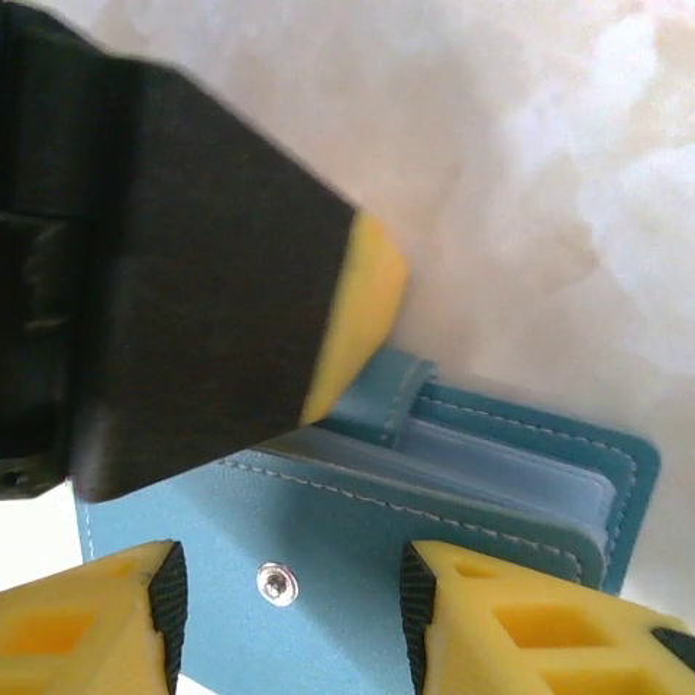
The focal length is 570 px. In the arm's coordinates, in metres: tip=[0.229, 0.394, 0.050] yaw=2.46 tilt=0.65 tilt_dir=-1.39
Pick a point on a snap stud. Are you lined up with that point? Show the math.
Snap stud: pixel (278, 584)
Where the gripper would land, going straight down: (303, 562)
Gap right in the picture ≈ -0.005 m
Gap up in the picture ≈ -0.004 m
Picture right, in the arm's axes = (cos(yaw), sin(yaw)) = (cos(2.46), sin(2.46)) = (-0.777, 0.630)
Picture up, in the arm's axes = (-sin(yaw), cos(yaw)) = (-0.630, -0.777)
Move = gap right × picture right + gap up × picture up = -0.005 × (-0.777, 0.630) + (-0.004) × (-0.630, -0.777) = (0.006, 0.000) m
Target = tip + move = (0.229, 0.394) + (0.006, 0.000) = (0.235, 0.394) m
Length of the move = √(0.006² + 0.000²) = 0.006 m
Lined up (within 0.02 m)? 0.006 < 0.02, so yes
